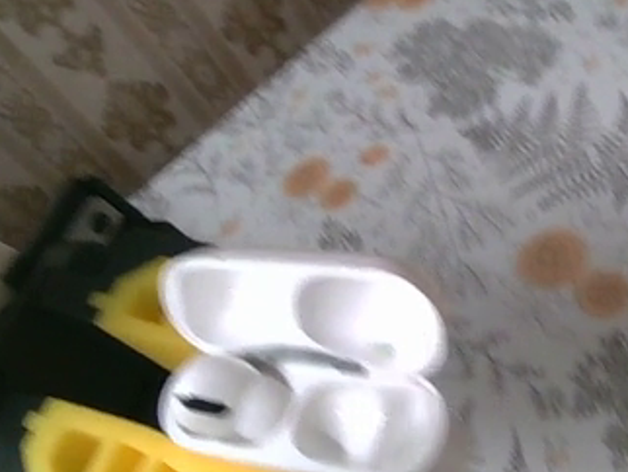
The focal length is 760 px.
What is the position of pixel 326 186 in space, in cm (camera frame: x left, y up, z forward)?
(-1.0, 3.5, 54.9)

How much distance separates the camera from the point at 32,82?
0.676 meters

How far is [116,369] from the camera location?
19.2 cm

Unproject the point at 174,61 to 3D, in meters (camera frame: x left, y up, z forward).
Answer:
(0.125, 0.160, 0.725)

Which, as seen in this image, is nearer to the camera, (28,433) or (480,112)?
(28,433)

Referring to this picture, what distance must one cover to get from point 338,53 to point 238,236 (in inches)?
7.79

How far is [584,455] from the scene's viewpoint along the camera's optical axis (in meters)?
0.330

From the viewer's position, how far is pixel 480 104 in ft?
1.710

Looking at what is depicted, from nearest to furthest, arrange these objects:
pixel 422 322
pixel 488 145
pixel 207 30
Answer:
1. pixel 422 322
2. pixel 488 145
3. pixel 207 30

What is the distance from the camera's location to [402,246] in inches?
18.63

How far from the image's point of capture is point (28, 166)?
2.304 ft

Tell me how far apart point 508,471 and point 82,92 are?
0.513m

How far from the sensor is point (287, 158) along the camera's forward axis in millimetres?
596

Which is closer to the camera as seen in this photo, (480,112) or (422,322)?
(422,322)

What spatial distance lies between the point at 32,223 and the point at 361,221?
35.4 centimetres

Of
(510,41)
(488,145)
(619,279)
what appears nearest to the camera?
(619,279)

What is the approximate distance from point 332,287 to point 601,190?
1.075 feet

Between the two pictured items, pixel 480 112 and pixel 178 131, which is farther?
pixel 178 131

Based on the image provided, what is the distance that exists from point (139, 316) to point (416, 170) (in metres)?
0.360

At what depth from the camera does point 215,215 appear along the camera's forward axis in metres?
0.597

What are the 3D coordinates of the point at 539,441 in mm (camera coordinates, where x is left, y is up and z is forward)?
(-106, -97, 346)

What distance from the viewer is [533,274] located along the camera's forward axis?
16.07 inches

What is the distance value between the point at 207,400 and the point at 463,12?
52.6cm
